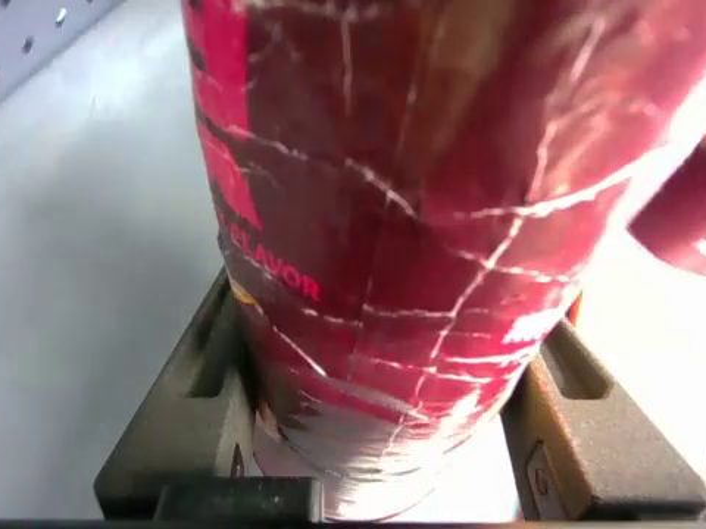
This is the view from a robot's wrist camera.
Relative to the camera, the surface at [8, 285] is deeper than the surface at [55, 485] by 3 centimeters.
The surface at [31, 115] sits 21 centimeters from the camera.
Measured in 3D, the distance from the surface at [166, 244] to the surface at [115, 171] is 5 centimeters.
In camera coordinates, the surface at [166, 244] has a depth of 20 centimeters.
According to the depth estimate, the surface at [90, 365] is 17 centimeters from the camera.
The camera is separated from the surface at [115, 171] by 22 centimeters.
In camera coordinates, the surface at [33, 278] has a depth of 19 centimeters.
